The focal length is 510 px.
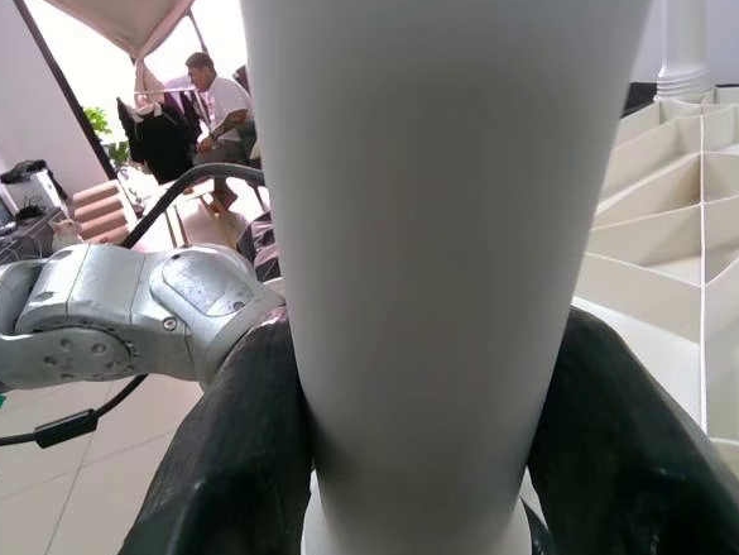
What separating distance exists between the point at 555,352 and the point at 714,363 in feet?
0.70

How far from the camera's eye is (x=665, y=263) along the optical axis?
12.79 inches

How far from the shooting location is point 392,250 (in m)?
0.05

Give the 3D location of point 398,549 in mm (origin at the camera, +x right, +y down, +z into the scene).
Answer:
(4, 41, 77)

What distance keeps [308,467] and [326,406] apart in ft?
0.04

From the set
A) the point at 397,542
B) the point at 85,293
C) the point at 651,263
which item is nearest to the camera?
the point at 397,542

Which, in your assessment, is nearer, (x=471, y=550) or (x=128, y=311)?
(x=471, y=550)

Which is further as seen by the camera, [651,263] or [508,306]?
[651,263]

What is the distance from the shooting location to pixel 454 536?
75mm

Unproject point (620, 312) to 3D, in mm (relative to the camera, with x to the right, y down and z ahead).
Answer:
(140, 19, 284)

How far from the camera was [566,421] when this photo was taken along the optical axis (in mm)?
64

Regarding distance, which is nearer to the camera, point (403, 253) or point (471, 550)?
point (403, 253)

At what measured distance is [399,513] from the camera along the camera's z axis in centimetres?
7.2

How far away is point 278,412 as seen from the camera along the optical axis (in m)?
0.06

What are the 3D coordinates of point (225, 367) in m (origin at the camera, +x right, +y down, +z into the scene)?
(-0.020, 0.012, 0.069)

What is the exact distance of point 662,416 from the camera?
2.30 inches

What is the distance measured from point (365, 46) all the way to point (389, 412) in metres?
0.04

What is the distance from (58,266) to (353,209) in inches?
9.63

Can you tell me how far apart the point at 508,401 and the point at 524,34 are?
0.133 ft

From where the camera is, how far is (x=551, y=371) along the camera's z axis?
2.57 inches

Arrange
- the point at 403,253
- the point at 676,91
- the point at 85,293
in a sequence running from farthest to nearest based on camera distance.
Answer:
the point at 676,91 > the point at 85,293 > the point at 403,253

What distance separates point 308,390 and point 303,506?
0.051 feet

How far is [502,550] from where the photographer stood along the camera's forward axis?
84 millimetres
